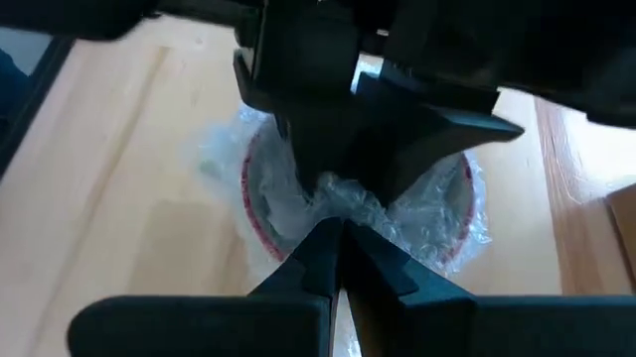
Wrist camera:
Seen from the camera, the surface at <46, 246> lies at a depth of 151mm.
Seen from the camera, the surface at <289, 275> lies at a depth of 65mm.
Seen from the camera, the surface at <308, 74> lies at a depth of 69mm.
